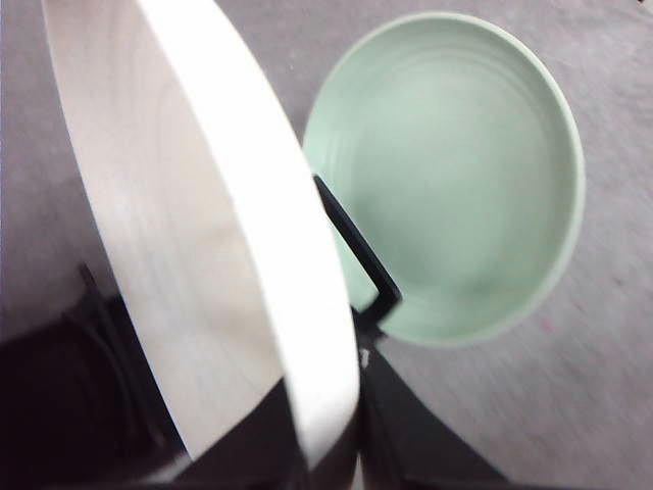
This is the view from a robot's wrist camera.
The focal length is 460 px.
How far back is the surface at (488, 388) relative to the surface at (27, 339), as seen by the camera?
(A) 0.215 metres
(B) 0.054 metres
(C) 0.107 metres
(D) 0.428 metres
B
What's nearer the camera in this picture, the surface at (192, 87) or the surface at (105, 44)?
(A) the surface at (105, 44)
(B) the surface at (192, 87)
B
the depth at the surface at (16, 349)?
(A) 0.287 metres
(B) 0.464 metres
A
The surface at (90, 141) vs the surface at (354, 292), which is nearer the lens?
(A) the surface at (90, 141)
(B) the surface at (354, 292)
A
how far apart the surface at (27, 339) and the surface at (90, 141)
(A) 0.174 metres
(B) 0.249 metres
A
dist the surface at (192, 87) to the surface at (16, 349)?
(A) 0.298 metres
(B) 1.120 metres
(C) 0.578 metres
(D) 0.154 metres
A
